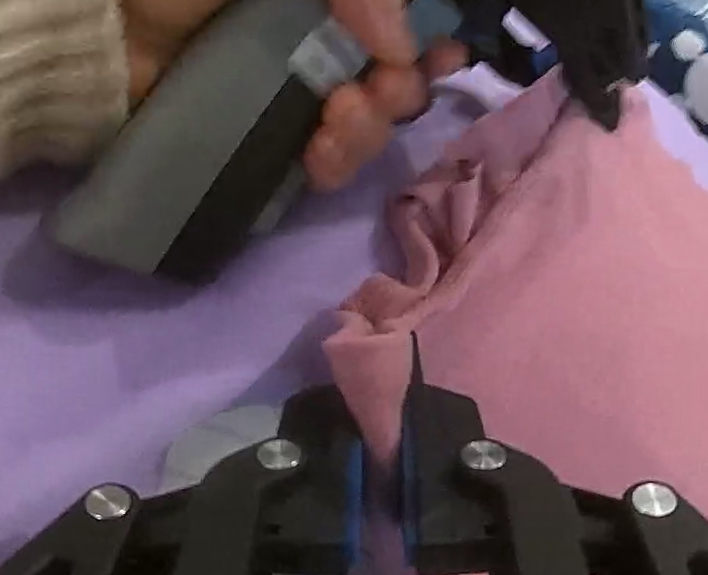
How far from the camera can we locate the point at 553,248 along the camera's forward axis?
156 millimetres

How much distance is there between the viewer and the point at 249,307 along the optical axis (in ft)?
0.419

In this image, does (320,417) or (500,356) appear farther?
(500,356)

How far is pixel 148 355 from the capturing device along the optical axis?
0.112 m

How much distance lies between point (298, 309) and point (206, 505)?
0.217ft

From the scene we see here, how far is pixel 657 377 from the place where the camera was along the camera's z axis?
148 millimetres

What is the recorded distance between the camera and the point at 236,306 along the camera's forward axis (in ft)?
0.415

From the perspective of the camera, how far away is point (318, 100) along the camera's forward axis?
0.128 metres

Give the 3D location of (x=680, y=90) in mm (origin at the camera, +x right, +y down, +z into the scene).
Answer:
(279, -160, 388)

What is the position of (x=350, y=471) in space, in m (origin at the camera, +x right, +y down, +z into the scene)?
(-0.001, 0.029, 0.085)

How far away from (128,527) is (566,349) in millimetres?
115

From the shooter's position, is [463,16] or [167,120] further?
[463,16]

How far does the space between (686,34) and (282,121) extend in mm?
426

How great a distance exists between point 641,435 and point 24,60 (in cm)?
17.6

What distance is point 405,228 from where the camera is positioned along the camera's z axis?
14.8 centimetres

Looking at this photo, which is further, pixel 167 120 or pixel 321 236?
pixel 321 236

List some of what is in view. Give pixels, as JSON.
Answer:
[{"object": "pink garment", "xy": [644, 338]}]

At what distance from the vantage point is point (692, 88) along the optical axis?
379 mm
